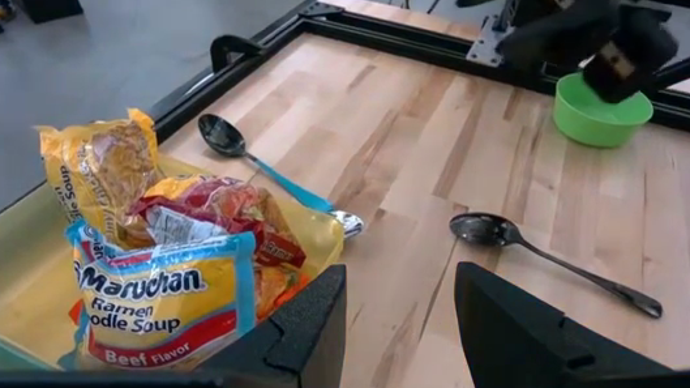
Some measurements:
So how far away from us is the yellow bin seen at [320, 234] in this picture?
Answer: Close to 0.358 meters.
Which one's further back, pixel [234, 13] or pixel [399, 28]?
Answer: My answer is pixel [234, 13].
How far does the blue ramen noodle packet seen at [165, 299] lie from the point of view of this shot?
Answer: Around 0.248 meters.
